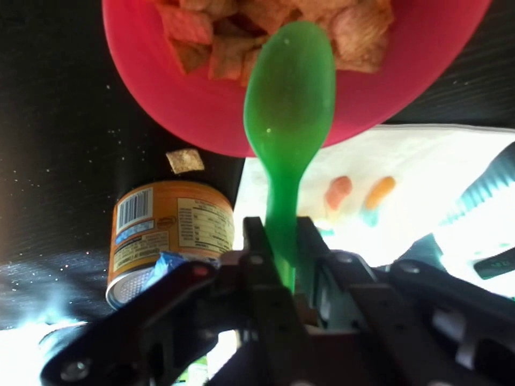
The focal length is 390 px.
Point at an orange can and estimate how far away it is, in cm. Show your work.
Location: (174, 220)
Edges: (109, 256), (227, 198)
Size in pixels = √((227 − 109)² + (256 − 198)²) = 131 px
Physical size ≈ 8.4 cm
Distance = focal length × physical size ÷ size in pixels = 390 × 8.4 ÷ 131 = 25.0 cm
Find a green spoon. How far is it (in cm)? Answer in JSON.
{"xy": [289, 101], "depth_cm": 13.6}
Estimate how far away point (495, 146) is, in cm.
24.7
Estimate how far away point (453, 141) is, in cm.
24.1
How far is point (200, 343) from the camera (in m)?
0.12
